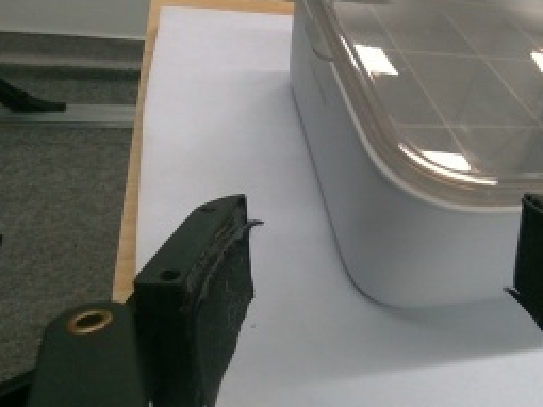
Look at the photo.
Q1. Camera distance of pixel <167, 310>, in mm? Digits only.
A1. 71

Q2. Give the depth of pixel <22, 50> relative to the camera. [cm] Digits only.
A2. 149.9

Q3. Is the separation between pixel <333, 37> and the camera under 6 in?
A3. nope

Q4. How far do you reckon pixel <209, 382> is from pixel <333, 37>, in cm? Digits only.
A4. 19.3

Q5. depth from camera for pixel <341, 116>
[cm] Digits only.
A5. 20.6

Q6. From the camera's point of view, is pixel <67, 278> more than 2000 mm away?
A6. nope

